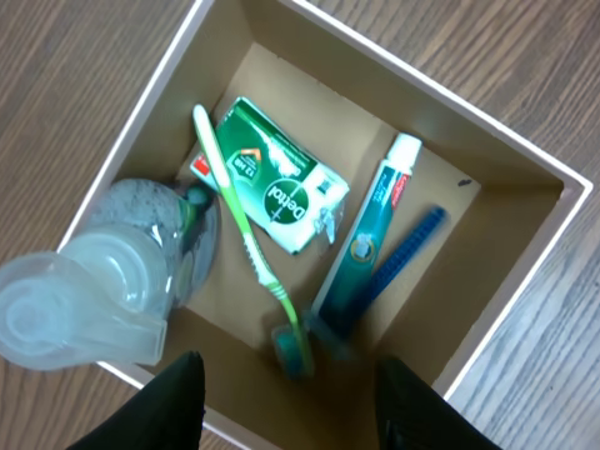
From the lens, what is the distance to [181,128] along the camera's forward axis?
227mm

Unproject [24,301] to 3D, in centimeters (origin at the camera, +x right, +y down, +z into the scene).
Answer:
(-8.0, 2.2, 11.5)

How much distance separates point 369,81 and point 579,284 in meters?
0.210

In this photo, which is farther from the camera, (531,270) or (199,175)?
(199,175)

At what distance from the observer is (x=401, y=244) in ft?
0.912

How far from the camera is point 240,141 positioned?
0.247 meters

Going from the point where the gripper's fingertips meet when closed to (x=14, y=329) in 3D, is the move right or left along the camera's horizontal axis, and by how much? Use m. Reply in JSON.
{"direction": "left", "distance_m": 0.081}

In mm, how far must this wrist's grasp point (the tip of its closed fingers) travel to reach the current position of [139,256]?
91

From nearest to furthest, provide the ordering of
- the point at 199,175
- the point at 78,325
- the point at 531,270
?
1. the point at 78,325
2. the point at 531,270
3. the point at 199,175

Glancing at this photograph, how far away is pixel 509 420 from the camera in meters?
0.294

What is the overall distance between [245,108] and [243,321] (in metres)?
0.145

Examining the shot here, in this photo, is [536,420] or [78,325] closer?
[78,325]

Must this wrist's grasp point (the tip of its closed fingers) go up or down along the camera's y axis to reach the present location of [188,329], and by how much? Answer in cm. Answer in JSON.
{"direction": "down", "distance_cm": 3.2}

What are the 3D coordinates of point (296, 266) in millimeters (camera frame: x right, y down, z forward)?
(-2, 29, 282)

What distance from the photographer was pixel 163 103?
0.183 metres

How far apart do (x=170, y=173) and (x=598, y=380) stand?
33.1 centimetres

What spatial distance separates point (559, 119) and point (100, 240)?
286 mm

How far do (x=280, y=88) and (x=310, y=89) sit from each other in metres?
0.020

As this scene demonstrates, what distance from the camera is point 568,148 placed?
0.898 feet

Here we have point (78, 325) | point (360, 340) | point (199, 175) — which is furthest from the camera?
point (360, 340)

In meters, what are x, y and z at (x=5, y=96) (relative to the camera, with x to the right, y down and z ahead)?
(-0.202, -0.088, 0.272)

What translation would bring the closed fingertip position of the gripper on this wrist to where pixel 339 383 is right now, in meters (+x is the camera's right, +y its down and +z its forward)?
(0.030, 0.078, 0.192)

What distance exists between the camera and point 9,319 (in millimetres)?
115

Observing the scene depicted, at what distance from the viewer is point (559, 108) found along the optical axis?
0.890ft

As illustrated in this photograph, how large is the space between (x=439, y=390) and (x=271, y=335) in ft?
0.413

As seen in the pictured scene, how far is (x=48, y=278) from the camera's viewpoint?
0.117m

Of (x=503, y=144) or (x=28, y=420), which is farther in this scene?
(x=28, y=420)
